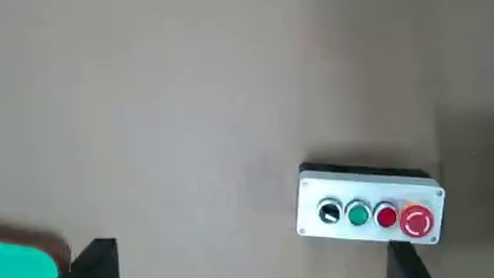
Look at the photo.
What forward distance along the gripper's pointing direction separates the fingertips from the control box located at 371,212?
A: 57.8 centimetres B: 36.6 centimetres
=> B: 36.6 centimetres
Tell me the sideways offset of the control box located at 371,212 relative to the end effector.
A: 10.9 centimetres to the left B: 10.9 centimetres to the right
=> B: 10.9 centimetres to the right
